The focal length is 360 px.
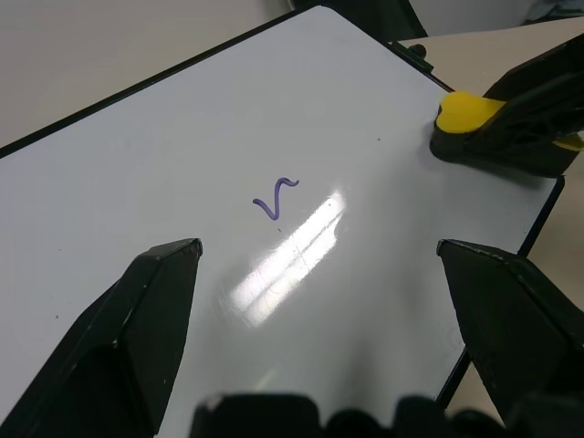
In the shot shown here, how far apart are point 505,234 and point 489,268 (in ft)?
0.424

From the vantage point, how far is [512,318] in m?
0.071

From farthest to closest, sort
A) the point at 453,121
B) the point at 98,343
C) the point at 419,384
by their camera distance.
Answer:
1. the point at 453,121
2. the point at 419,384
3. the point at 98,343

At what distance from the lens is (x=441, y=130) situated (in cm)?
19.0

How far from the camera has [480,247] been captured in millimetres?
91

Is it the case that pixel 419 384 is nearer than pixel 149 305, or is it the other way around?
pixel 149 305

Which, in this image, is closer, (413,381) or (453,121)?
(413,381)

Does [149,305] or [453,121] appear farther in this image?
[453,121]

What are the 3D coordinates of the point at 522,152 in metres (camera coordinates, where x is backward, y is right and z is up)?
(-0.179, 0.116, 0.035)

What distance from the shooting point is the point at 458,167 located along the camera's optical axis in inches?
8.07

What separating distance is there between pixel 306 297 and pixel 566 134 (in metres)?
0.137

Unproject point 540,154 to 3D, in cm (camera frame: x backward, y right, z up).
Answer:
(-17.7, 12.4, 3.4)

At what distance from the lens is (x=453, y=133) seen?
19.0 centimetres

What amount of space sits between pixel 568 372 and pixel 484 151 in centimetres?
15.1

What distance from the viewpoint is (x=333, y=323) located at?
14.8 cm

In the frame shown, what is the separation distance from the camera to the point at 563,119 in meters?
0.154

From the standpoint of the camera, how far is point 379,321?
0.151 metres

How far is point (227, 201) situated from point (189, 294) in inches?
3.14

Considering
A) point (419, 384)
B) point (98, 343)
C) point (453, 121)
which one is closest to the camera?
point (98, 343)

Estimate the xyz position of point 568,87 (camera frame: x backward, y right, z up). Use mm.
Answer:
(-145, 113, 55)

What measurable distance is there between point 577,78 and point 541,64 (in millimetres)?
32

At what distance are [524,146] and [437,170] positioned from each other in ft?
0.142

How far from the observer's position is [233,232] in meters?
0.162
